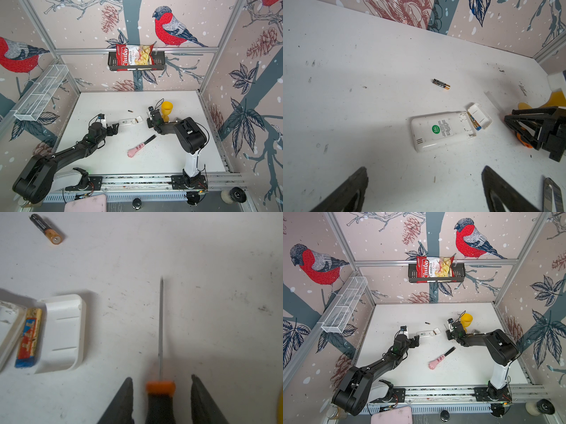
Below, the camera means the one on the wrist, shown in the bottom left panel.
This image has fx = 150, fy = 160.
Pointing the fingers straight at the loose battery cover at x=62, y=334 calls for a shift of 3 inches to the left and 0 inches up.
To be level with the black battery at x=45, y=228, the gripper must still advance 4 inches.
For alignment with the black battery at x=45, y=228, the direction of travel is left.
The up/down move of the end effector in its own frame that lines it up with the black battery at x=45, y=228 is 3 inches up.
